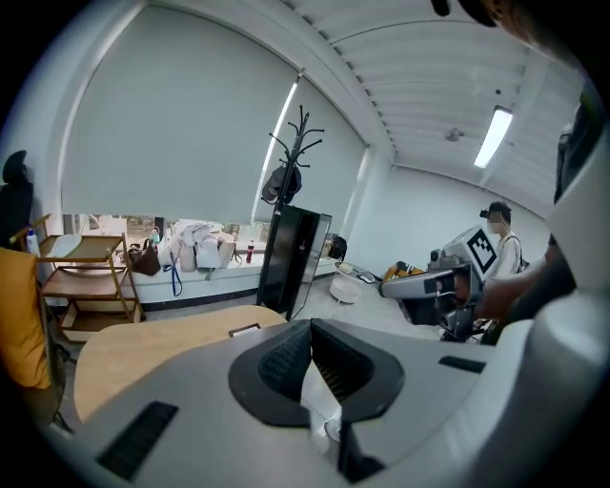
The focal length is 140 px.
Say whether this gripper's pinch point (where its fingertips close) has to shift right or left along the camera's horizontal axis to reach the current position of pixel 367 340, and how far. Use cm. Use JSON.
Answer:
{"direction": "right", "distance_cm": 2.6}

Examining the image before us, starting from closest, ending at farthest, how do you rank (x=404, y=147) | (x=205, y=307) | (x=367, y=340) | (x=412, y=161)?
(x=367, y=340), (x=205, y=307), (x=404, y=147), (x=412, y=161)

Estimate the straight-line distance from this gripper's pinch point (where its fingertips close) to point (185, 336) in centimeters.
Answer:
69.9

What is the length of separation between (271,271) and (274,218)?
1.767 feet

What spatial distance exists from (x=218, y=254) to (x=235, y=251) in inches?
13.81

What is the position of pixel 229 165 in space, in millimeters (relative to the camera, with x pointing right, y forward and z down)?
(-664, 1039, -678)

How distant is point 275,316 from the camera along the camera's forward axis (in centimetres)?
75.5

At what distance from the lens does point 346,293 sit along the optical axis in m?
1.79

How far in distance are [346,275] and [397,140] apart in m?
2.67

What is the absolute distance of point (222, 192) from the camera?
1.09 m

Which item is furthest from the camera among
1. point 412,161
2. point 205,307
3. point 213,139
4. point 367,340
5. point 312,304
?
point 412,161

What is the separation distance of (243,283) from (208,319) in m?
0.81

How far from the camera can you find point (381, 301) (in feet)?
7.13

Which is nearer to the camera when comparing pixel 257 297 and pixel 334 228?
pixel 257 297

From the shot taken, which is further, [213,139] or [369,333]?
[213,139]

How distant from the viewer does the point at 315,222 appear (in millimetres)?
1024

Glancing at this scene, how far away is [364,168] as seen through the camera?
7.597 feet

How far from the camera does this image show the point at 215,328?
21.49 inches

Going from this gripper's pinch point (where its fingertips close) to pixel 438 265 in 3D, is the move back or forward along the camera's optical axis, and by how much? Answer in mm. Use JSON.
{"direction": "forward", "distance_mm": 73}

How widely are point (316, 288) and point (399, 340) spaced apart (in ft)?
6.88

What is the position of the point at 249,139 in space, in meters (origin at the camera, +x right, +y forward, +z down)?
(-0.516, 1.052, -0.934)

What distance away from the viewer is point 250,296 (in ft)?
4.82

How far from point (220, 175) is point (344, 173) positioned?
176.5 centimetres

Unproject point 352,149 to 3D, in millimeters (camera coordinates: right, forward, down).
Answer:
(705, 1992, -1535)

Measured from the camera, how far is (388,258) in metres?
2.89

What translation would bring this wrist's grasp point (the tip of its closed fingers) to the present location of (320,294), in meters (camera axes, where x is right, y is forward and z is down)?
(0.172, 1.837, 0.641)

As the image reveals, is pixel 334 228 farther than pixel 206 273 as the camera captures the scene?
Yes
